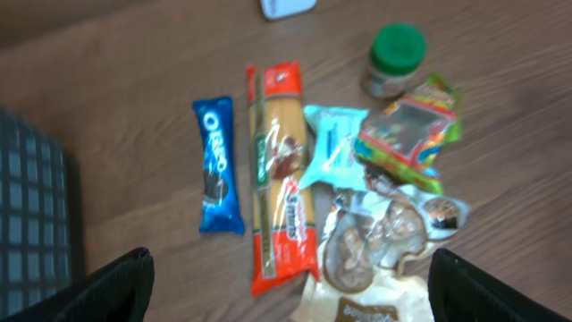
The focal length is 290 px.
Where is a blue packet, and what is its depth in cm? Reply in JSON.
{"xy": [213, 110], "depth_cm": 40.3}
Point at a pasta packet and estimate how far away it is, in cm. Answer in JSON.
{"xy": [404, 137], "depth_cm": 35.8}
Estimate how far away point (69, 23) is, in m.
0.521
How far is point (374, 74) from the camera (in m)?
0.384
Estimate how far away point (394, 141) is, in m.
0.364
